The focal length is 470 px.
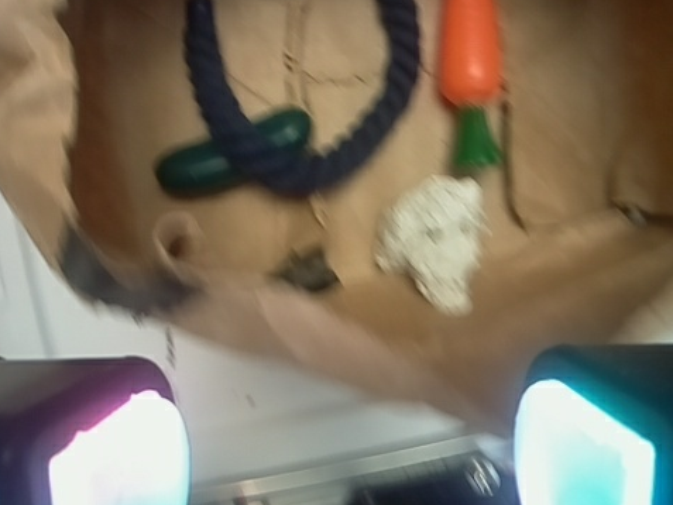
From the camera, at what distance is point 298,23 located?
215mm

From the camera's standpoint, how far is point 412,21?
0.698ft

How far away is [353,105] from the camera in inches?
8.64

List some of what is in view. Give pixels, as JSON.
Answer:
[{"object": "rope", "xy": [392, 65]}, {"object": "dark green pickle toy", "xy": [209, 162]}]

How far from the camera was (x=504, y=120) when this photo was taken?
0.22 metres

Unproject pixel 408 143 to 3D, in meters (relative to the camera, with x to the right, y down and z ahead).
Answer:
(0.035, -0.053, 0.223)

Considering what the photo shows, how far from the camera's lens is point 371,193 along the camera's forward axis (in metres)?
0.22

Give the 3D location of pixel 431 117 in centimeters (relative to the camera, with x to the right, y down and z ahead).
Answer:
(4.6, -6.5, 22.3)

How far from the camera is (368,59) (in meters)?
0.22

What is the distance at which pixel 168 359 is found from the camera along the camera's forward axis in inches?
9.49

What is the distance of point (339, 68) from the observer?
0.714ft
